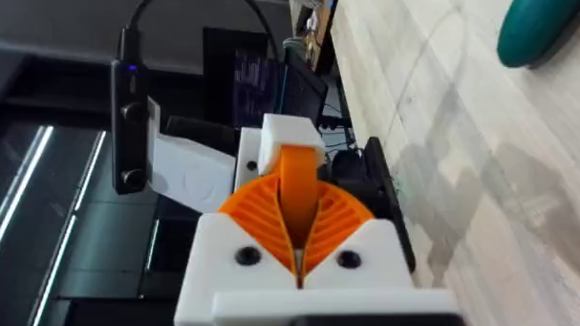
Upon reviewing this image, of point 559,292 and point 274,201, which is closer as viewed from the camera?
point 274,201

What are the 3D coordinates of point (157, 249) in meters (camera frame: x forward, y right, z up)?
(2.911, -1.102, -0.723)

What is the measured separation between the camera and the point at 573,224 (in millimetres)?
200

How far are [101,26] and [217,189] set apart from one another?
10.042ft

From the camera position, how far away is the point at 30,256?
8.117 feet

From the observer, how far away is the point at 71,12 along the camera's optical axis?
2.66m

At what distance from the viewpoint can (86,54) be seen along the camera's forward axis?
2929 mm

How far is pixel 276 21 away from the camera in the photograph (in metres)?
2.86

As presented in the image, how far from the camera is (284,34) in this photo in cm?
278.2

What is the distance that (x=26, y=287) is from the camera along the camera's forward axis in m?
2.38

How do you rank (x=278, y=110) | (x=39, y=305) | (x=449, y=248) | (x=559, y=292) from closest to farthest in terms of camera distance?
(x=559, y=292) < (x=449, y=248) < (x=278, y=110) < (x=39, y=305)

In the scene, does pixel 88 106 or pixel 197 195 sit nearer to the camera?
pixel 197 195

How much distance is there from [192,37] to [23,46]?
133.9cm

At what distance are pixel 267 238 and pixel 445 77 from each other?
27.1 centimetres

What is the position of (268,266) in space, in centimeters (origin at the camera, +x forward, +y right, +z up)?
(13.2, -0.8, -3.9)

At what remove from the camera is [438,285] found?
0.32 metres

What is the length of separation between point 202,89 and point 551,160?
3.25 m

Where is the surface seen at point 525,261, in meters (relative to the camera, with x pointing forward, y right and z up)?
(0.230, 0.155, -0.065)

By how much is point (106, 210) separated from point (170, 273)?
29.51 inches

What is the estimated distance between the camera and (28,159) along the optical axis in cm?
279.4

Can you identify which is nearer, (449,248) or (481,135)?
(481,135)

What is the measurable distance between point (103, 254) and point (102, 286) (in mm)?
242

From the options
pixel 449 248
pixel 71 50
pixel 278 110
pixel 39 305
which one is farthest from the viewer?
pixel 71 50
